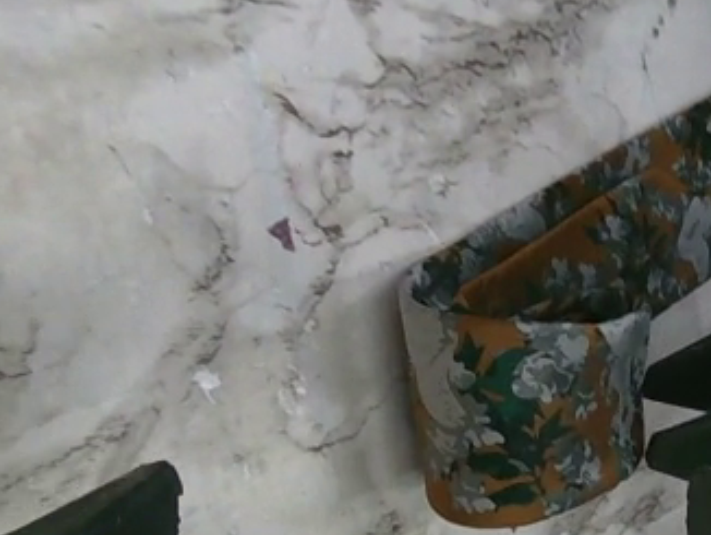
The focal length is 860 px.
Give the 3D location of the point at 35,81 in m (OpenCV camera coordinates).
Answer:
(-0.070, -0.040, 0.207)

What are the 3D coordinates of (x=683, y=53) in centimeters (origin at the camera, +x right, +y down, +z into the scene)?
(14.5, -9.4, 37.5)

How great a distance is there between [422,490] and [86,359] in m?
0.116

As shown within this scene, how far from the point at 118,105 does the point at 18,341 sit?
6.0cm

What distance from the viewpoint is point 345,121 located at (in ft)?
0.851

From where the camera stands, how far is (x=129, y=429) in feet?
0.704

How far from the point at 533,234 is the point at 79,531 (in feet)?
0.720

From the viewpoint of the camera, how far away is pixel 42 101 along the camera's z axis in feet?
0.679

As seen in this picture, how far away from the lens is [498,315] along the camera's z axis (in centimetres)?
28.2

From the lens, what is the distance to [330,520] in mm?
250

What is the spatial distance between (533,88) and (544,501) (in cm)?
15.2

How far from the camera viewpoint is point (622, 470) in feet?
0.830

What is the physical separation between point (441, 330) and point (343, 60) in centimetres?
8.6

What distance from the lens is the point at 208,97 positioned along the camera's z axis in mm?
232

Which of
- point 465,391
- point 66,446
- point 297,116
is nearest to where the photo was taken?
point 66,446

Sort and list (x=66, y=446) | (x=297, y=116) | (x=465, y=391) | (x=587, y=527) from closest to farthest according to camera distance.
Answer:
1. (x=66, y=446)
2. (x=465, y=391)
3. (x=297, y=116)
4. (x=587, y=527)

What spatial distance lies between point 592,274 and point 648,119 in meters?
0.086

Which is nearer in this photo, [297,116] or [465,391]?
[465,391]

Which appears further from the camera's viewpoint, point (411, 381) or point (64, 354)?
point (411, 381)

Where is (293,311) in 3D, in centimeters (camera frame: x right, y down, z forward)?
(-1.7, 1.3, 24.5)

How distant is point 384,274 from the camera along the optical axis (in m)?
0.266

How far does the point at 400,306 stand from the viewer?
268 mm

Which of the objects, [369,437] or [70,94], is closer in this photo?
[70,94]
